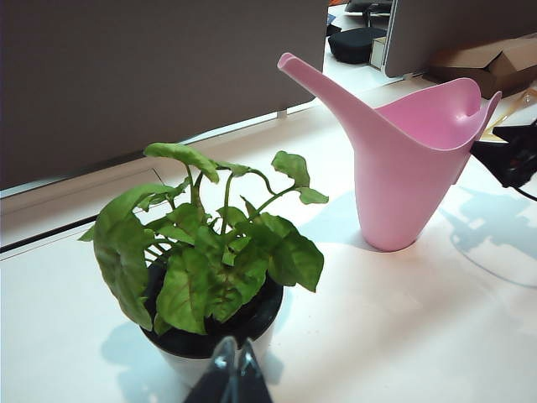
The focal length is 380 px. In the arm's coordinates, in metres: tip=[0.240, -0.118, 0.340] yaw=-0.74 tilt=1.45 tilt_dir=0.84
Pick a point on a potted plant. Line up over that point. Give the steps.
Potted plant: pixel (196, 274)
Where the gripper would land: below the picture
Offset right in the picture: about -0.050 m
Offset up in the picture: about 0.121 m
Picture right, in the arm's axes = (cos(yaw), sin(yaw)) = (cos(-0.74), sin(-0.74)) = (0.738, -0.674)
Picture up, in the arm's axes = (-sin(yaw), cos(yaw)) = (0.674, 0.738)
Move = offset right * picture right + offset up * picture up = -0.050 * (0.738, -0.674) + 0.121 * (0.674, 0.738) = (0.045, 0.123) m
New position = tip + move = (0.240, -0.118) + (0.045, 0.123) = (0.285, 0.005) m
Distance to move = sqrt(0.045^2 + 0.123^2) = 0.131 m
Lined up before moving (within 0.02 m)? 0.131 >= 0.02, so no
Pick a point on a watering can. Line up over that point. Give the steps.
Watering can: pixel (411, 143)
Where the gripper would land: below the picture
Offset right in the picture: about 0.142 m
Offset up in the picture: about 0.309 m
Picture right, in the arm's axes = (cos(yaw), sin(yaw)) = (cos(-0.74), sin(-0.74)) = (0.738, -0.674)
Picture up, in the arm's axes = (-sin(yaw), cos(yaw)) = (0.674, 0.738)
Move = offset right * picture right + offset up * picture up = 0.142 * (0.738, -0.674) + 0.309 * (0.674, 0.738) = (0.313, 0.132) m
New position = tip + move = (0.240, -0.118) + (0.313, 0.132) = (0.553, 0.014) m
Distance to move = sqrt(0.313^2 + 0.132^2) = 0.340 m
Lined up before moving (within 0.02 m)? 0.340 >= 0.02, so no
